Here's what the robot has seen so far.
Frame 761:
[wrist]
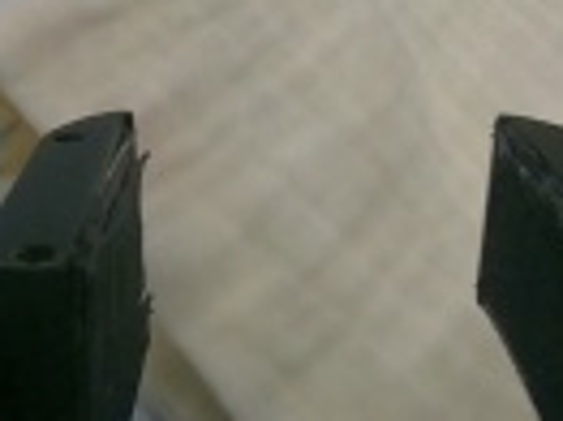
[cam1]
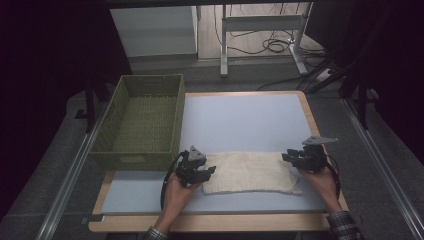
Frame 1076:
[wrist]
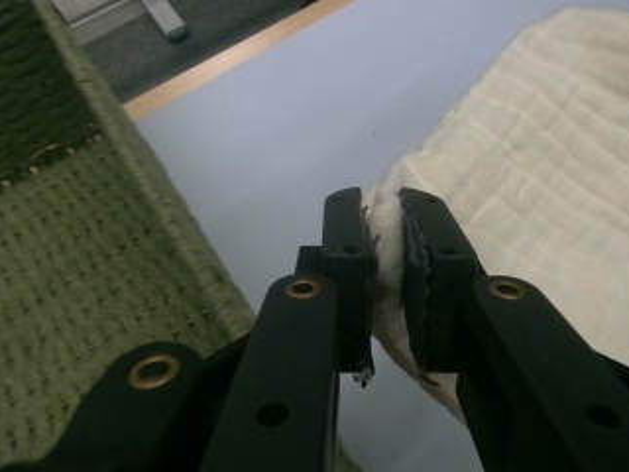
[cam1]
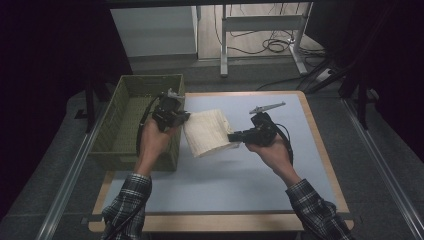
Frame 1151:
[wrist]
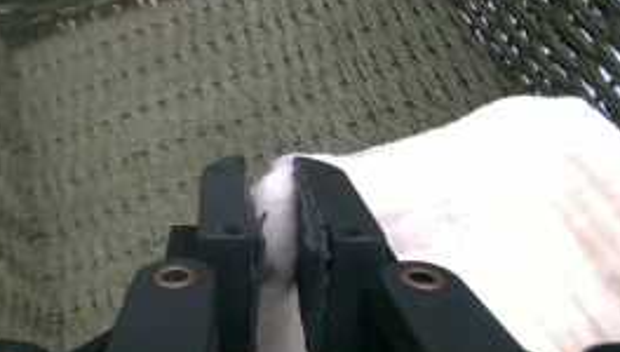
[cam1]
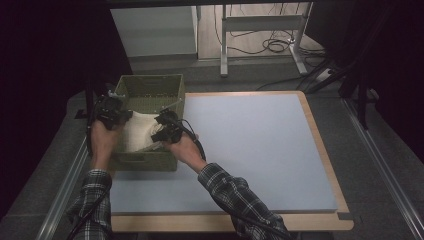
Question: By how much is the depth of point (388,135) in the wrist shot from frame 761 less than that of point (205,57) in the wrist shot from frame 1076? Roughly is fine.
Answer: 45 inches

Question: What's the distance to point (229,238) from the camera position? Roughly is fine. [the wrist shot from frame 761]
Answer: 5 inches

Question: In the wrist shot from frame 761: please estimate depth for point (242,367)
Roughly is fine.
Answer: 4 inches

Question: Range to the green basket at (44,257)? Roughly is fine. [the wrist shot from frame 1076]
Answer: 12 inches

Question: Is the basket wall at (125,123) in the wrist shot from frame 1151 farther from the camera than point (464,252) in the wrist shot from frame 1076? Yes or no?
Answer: Yes

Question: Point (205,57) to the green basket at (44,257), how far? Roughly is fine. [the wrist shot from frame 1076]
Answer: 45 inches

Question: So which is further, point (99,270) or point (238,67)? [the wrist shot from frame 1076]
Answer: Point (238,67)

